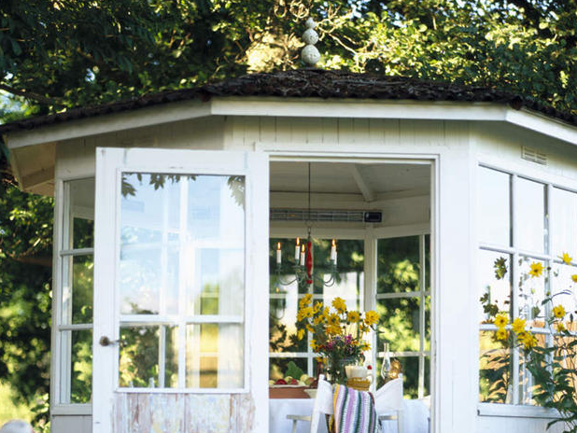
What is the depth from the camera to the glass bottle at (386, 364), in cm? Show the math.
Edge pixels: (388, 343), (383, 380)
Real span parallel to the image plane ~ 32.3 cm
Span in pixels = sqrt((388 - 383)**2 + (380 - 343)**2) = 37 px
Focal length ~ 1070 px
Depth = focal length * real span / span in pixels = 1070 * 32.3 / 37 = 934.1 cm
